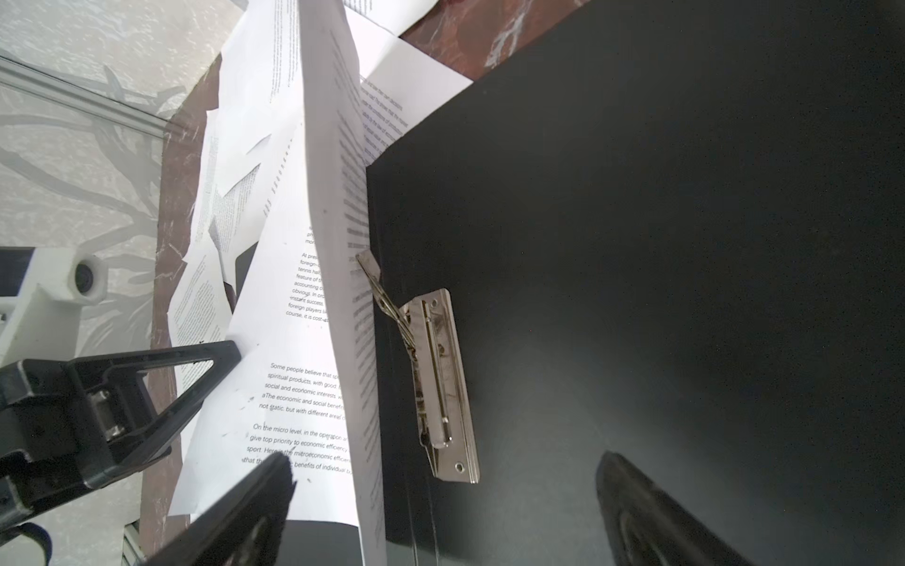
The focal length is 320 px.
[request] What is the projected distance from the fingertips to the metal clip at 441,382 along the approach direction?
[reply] 74 mm
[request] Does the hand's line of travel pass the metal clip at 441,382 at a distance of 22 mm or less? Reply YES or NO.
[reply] NO
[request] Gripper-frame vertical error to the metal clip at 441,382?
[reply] down: 37 mm
